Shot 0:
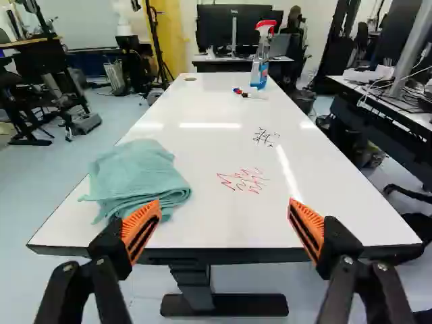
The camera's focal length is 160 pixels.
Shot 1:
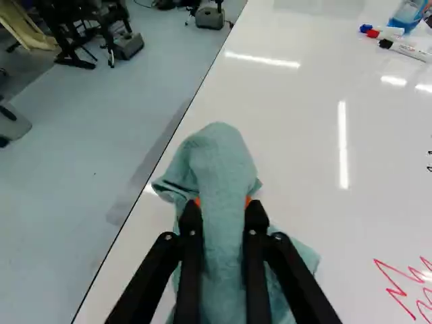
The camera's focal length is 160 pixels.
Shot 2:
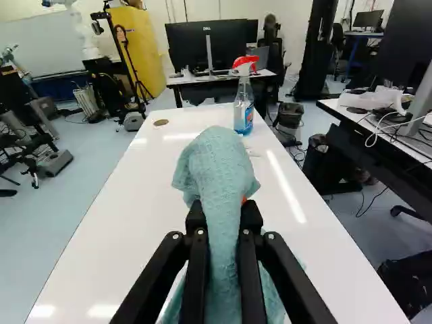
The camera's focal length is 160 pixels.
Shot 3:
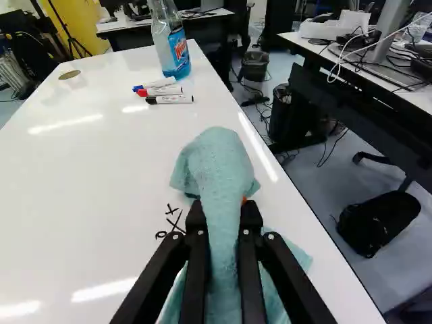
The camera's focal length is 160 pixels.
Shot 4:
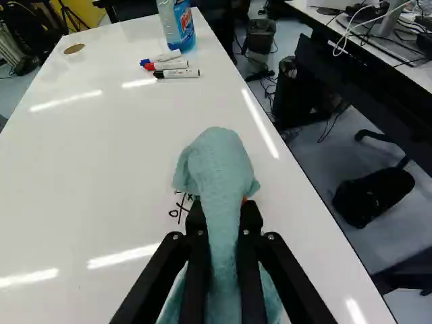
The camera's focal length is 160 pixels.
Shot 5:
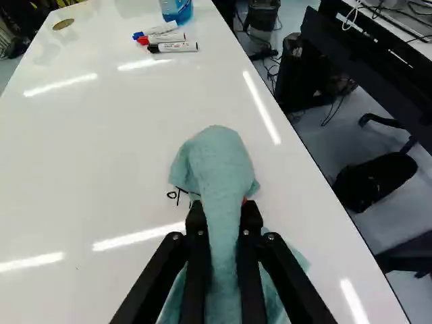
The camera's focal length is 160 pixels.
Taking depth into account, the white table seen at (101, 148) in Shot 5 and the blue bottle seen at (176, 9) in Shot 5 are 41.7 cm apart.
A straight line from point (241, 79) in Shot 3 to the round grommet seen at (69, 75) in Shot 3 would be 158.8 cm long.
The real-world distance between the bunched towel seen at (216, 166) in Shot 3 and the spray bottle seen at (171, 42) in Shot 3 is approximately 44.5 cm.
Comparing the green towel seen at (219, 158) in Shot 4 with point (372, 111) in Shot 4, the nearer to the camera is the green towel seen at (219, 158) in Shot 4.
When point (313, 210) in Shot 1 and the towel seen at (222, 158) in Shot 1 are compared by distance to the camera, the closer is the towel seen at (222, 158) in Shot 1.
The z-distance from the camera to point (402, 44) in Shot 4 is 42.4 cm.
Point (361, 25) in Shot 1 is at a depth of 45.3 cm.
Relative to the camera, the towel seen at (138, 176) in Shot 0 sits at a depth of 27.6 cm.
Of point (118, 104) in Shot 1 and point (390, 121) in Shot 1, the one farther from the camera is point (118, 104) in Shot 1.
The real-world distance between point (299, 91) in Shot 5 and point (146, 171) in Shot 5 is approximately 128.3 cm.
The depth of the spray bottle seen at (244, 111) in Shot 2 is 59.9 cm.
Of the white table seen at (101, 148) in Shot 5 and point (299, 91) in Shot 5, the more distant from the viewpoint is point (299, 91) in Shot 5.
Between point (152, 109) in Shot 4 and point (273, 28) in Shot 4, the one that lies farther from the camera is point (273, 28) in Shot 4.
